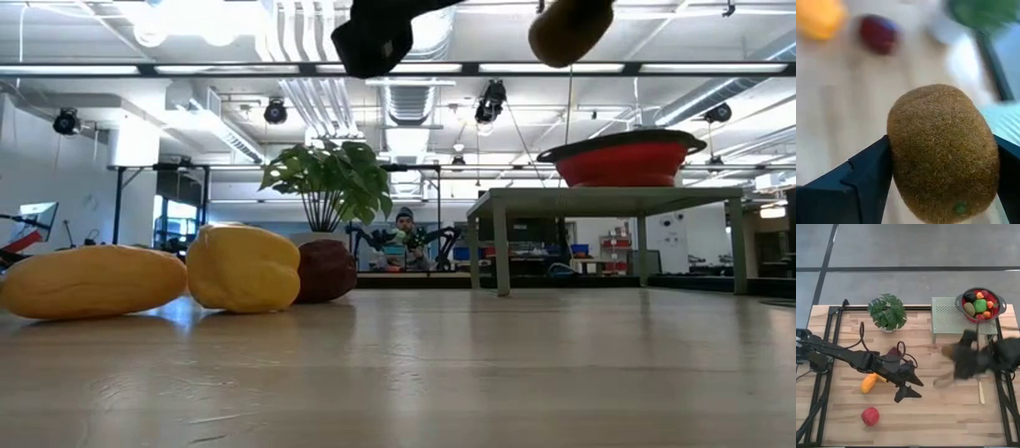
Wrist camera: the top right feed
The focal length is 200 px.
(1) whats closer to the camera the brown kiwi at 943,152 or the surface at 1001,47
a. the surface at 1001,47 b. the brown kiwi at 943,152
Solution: b. the brown kiwi at 943,152
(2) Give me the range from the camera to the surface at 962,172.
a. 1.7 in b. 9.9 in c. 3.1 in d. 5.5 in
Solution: c. 3.1 in
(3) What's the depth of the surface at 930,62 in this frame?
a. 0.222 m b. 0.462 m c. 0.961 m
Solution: b. 0.462 m
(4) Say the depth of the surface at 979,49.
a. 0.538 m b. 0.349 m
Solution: a. 0.538 m
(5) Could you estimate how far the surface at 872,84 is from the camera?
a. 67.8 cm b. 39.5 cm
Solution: b. 39.5 cm
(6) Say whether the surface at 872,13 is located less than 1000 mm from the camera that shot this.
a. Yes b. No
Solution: a. Yes
